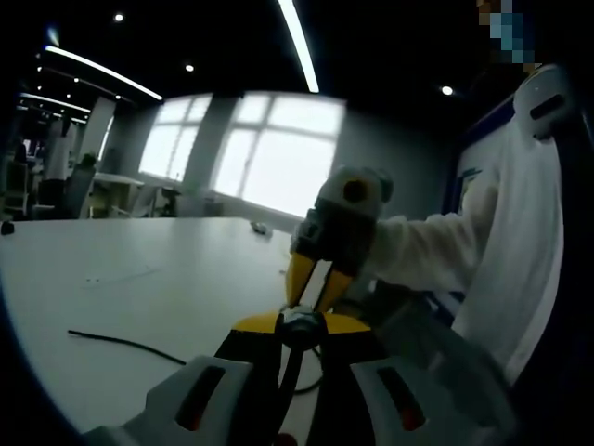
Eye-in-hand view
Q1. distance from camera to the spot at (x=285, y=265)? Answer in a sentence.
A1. The spot at (x=285, y=265) is at a depth of 102 centimeters.

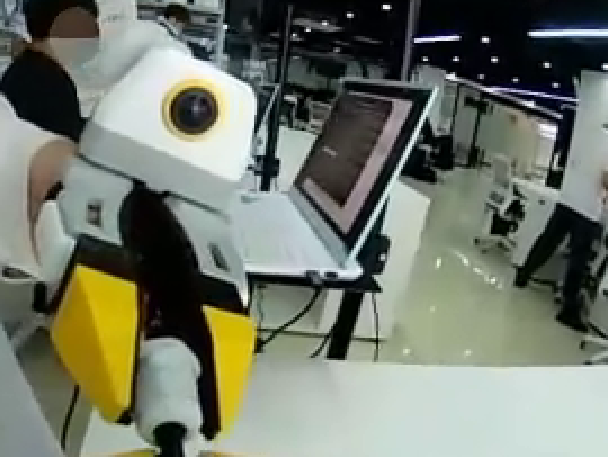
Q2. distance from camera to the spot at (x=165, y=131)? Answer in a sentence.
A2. The spot at (x=165, y=131) is at a depth of 21 centimeters.

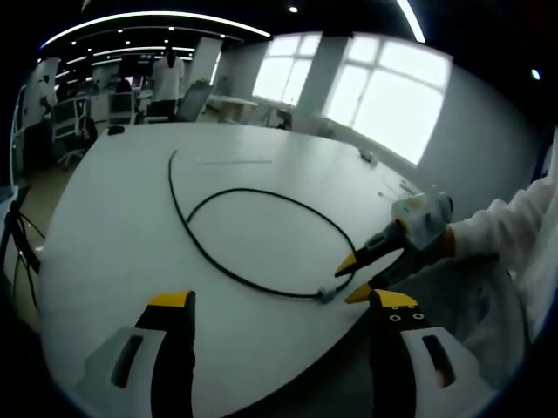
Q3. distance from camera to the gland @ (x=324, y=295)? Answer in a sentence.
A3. The gland @ (x=324, y=295) is at a depth of 27 centimeters.

